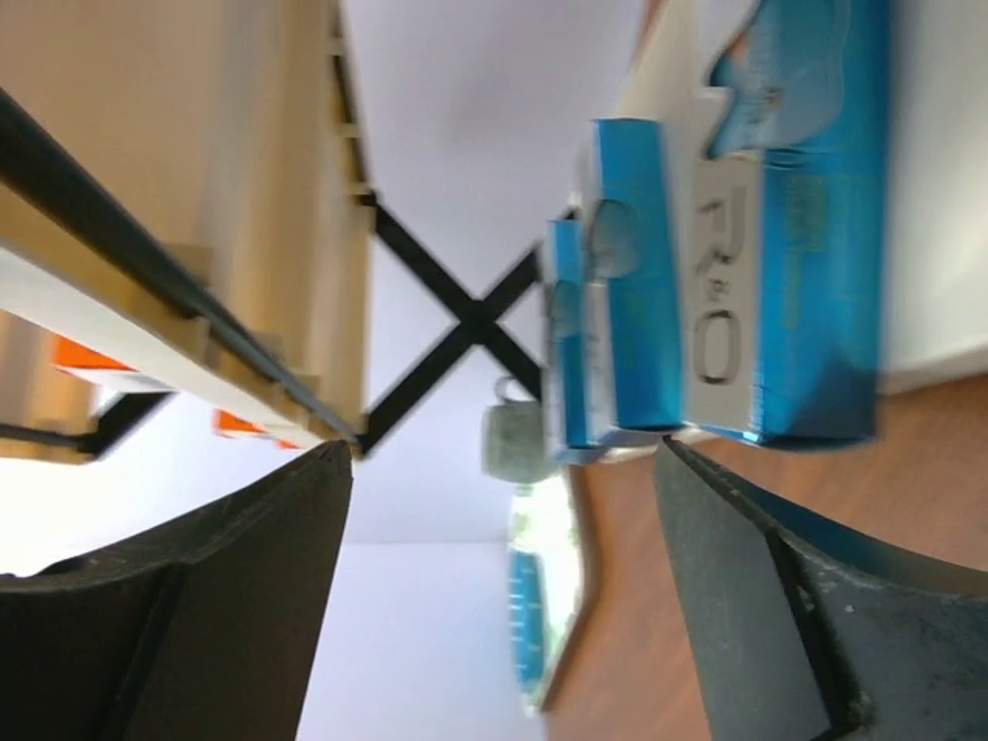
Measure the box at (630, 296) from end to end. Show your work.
True span ≈ 18.8 cm
Endpoints: (624, 119), (636, 444)
Span in pixels = √((636 - 624)² + (444 - 119)²) = 325 px
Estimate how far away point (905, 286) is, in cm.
16.7
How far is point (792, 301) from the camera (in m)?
0.172
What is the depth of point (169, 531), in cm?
8.9
